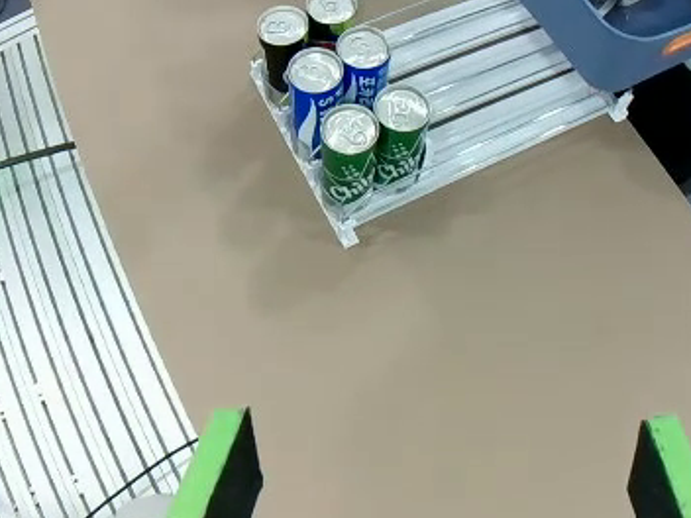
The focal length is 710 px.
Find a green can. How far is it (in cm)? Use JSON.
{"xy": [348, 128], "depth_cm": 61.6}
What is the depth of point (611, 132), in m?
0.815
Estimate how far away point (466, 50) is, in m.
0.836
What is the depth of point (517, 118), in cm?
80.3
